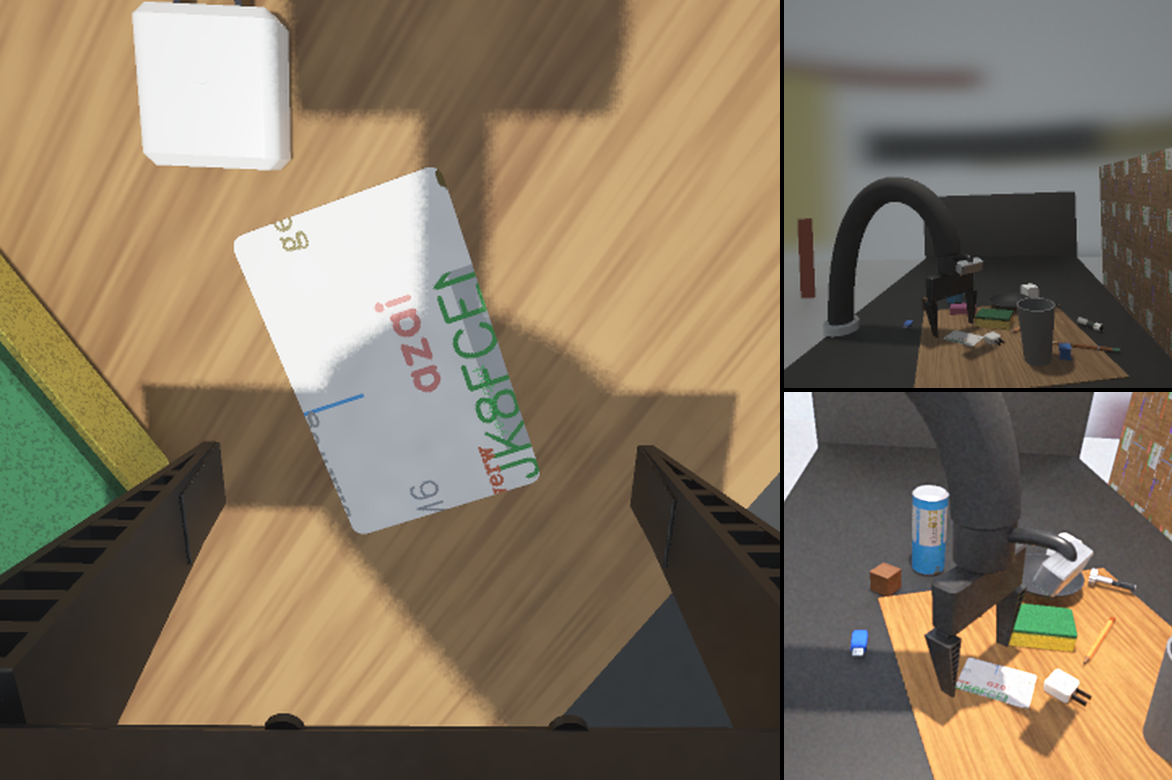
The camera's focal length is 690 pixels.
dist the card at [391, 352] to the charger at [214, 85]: 72 mm
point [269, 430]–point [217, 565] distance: 45 mm
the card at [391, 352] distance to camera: 175 mm
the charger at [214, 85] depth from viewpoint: 145 mm
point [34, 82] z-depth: 163 mm
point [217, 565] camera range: 200 mm
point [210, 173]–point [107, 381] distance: 61 mm
